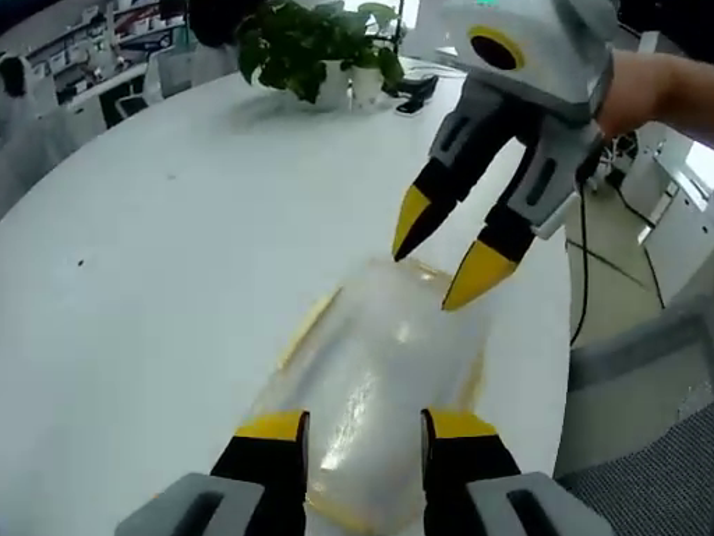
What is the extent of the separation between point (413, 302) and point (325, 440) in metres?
0.155

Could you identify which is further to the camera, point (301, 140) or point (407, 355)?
point (301, 140)

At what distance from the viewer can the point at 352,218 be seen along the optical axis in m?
0.363

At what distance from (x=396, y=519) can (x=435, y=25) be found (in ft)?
16.800

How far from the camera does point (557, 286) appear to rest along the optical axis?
0.317 m

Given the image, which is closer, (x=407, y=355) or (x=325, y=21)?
(x=407, y=355)

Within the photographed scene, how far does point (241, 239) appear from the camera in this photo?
0.326m

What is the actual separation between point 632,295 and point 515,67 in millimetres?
2352

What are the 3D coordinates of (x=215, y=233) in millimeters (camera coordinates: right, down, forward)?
(-172, -41, 329)

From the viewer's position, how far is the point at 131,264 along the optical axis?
0.288m

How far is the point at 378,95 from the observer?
60.6 cm

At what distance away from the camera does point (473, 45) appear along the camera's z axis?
10.0 cm

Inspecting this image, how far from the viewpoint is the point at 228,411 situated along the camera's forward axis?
202mm

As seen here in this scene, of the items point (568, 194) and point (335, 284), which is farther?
point (335, 284)

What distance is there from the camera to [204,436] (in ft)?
0.603

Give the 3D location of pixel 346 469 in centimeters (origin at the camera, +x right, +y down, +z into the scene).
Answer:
(-1.0, 14.8, 18.1)

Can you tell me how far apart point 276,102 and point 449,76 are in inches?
37.46

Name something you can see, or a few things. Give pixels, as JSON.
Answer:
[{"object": "clear container", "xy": [375, 402]}]
